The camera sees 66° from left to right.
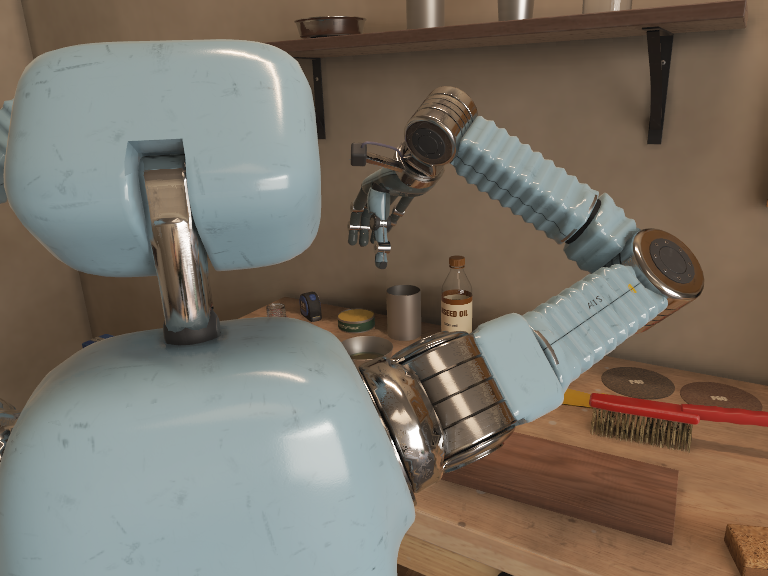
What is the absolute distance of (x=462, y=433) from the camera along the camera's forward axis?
17.25 inches

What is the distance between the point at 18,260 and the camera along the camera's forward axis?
6.584 feet

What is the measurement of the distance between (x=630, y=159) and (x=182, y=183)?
98.2cm

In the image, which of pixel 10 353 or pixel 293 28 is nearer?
pixel 293 28

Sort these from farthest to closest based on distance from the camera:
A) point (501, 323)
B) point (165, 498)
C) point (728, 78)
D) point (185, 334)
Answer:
point (728, 78) > point (501, 323) > point (185, 334) > point (165, 498)

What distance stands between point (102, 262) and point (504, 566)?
2.095ft

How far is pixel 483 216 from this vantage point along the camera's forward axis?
4.283ft

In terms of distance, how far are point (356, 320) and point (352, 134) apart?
1.468ft

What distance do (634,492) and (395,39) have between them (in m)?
0.817

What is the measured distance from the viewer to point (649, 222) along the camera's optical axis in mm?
1134

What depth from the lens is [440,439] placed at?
43.1 centimetres

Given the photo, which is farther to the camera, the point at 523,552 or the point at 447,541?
the point at 447,541

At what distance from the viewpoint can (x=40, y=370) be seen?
6.974 ft

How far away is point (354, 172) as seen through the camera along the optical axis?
4.739ft

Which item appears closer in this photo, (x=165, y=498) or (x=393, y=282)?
(x=165, y=498)

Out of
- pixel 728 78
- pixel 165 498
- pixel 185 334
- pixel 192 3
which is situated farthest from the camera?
pixel 192 3

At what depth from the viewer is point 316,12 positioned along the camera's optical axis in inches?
53.83

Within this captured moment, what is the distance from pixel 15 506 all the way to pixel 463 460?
0.289 m

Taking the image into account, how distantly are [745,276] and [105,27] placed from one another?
70.48 inches

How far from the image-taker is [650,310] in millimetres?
595

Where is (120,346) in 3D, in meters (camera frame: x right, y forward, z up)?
(-0.175, 0.391, -0.039)

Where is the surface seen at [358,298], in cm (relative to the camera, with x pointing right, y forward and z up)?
(-6.7, 155.5, -2.8)

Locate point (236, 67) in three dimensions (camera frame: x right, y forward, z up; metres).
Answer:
(-0.092, 0.365, 0.137)
